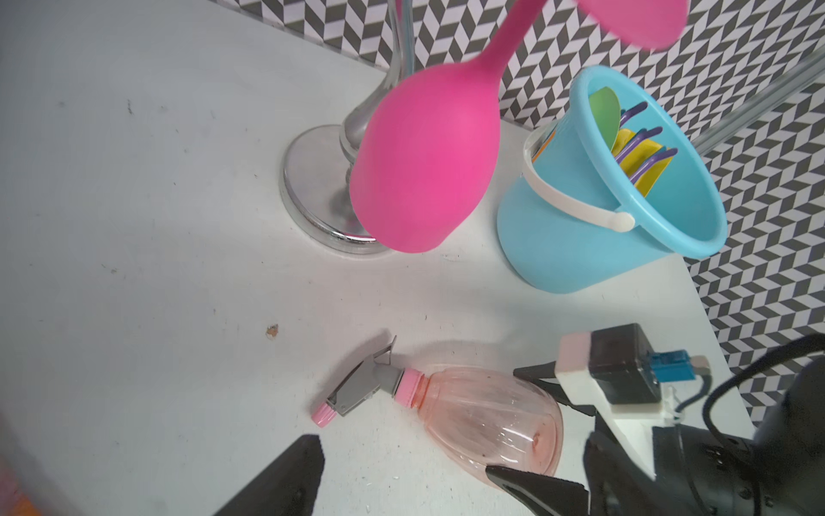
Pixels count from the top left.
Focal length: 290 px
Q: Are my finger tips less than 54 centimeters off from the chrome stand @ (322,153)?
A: Yes.
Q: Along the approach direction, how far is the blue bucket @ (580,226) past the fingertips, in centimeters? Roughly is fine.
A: 21 centimeters.
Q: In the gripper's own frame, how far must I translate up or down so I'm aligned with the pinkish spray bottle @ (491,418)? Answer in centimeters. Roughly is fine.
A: Down: 12 centimeters.
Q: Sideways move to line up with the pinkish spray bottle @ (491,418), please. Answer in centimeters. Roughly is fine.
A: Right: 5 centimeters.
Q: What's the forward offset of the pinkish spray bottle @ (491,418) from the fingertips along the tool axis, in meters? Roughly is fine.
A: 0.10 meters.
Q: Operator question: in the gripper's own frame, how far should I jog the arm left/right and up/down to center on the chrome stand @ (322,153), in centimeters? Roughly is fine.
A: Left: 12 centimeters; up: 5 centimeters.
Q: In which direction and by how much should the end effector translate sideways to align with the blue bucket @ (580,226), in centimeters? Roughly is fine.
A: Right: 15 centimeters.
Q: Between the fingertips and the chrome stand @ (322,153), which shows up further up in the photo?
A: The chrome stand @ (322,153).
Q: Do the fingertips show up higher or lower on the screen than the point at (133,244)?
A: Lower.
